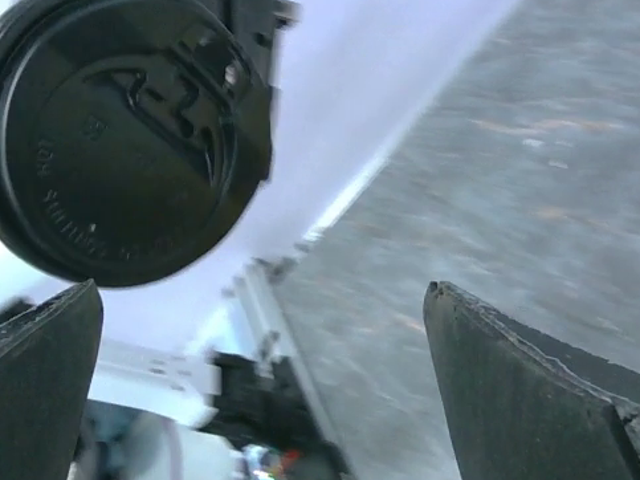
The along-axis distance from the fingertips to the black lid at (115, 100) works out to 4.6 cm.
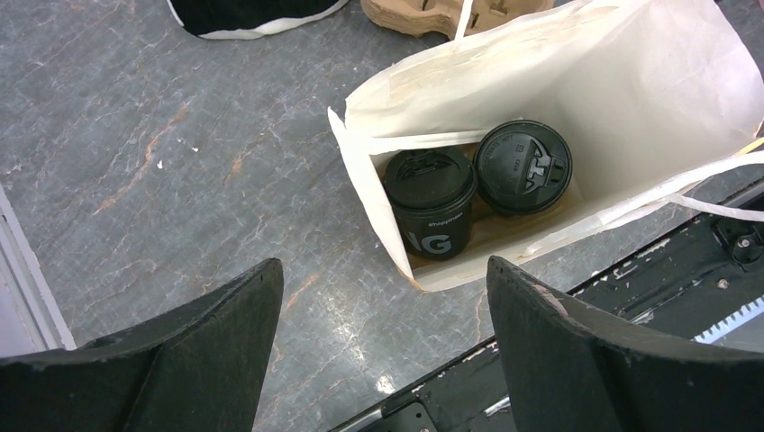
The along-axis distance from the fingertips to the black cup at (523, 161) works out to 18.4 cm.
